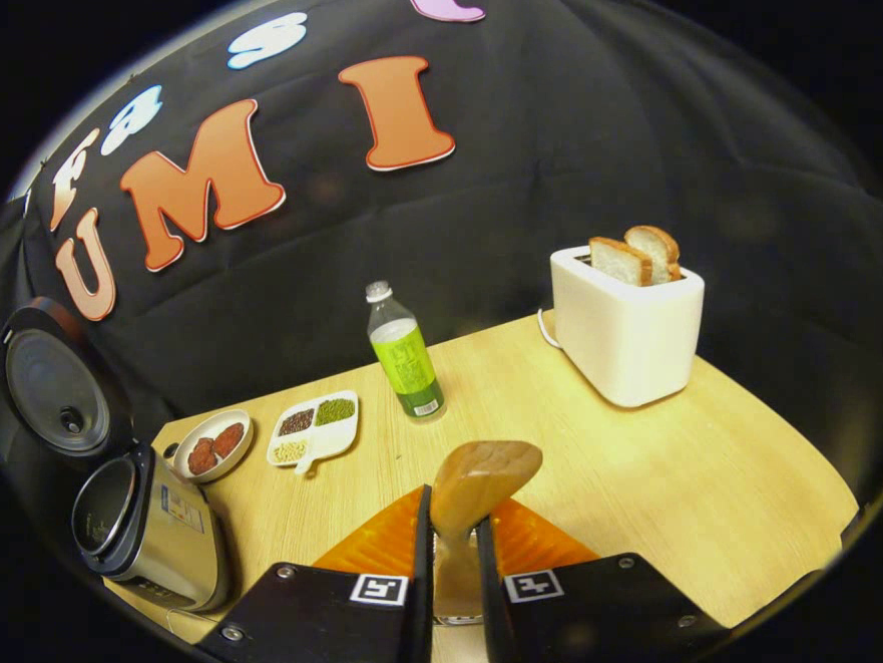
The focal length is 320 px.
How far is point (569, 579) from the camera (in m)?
0.062
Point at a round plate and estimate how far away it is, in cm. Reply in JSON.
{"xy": [229, 417], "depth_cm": 53.4}
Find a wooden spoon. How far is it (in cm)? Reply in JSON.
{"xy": [487, 469], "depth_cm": 9.4}
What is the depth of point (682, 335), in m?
0.259
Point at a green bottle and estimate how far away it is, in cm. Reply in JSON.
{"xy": [394, 327], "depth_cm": 35.9}
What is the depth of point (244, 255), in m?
0.493
